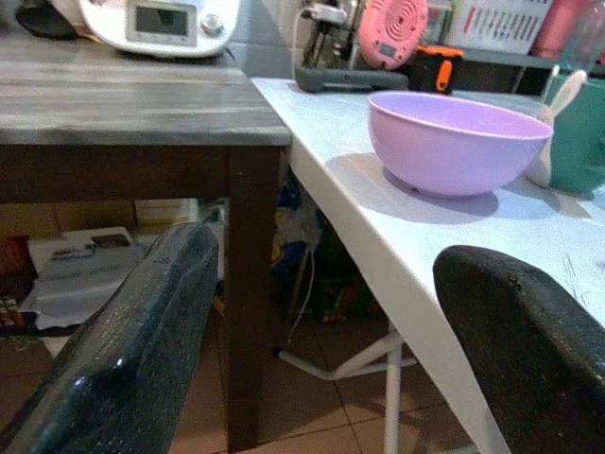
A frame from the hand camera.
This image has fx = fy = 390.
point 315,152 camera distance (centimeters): 39
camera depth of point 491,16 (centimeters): 80
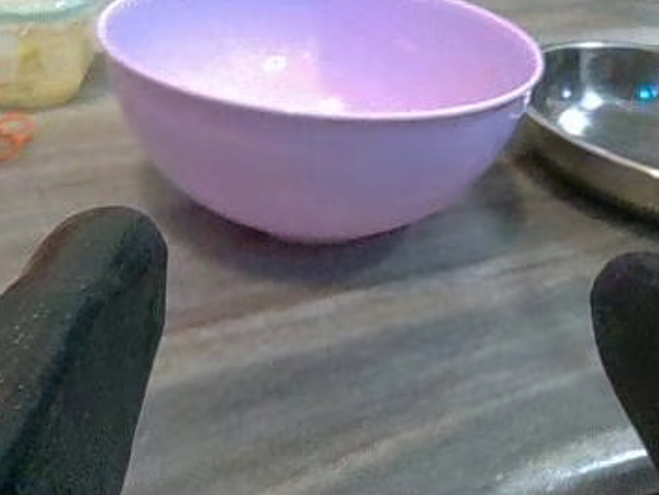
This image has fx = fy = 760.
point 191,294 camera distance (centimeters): 23
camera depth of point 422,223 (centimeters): 27
